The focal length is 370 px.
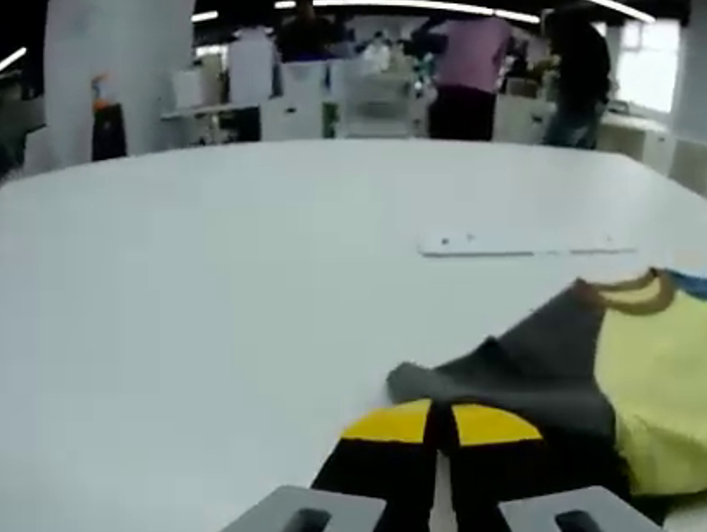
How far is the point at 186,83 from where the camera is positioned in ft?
6.360

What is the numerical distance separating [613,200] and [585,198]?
0.212ft

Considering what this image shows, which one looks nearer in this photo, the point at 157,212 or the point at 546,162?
the point at 157,212

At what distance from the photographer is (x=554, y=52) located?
1654 millimetres

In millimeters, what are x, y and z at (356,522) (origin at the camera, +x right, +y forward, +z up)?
(-2, 57, -48)

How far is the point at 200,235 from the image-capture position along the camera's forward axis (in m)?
0.463

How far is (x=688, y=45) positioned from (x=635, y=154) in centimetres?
237.2

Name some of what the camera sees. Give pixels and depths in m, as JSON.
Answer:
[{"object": "thin strip", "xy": [525, 245], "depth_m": 0.397}]

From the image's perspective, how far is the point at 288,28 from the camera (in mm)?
2679

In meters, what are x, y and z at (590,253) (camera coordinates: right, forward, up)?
(0.282, 0.372, 0.013)

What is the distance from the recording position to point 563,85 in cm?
170.2

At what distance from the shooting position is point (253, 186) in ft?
2.031

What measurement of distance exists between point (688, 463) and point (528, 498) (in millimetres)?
169

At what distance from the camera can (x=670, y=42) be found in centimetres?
284.4

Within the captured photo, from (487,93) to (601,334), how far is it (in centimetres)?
183.0

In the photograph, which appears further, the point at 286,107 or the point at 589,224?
the point at 286,107

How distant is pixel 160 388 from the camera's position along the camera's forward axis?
0.794 ft

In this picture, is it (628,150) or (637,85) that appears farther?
(637,85)
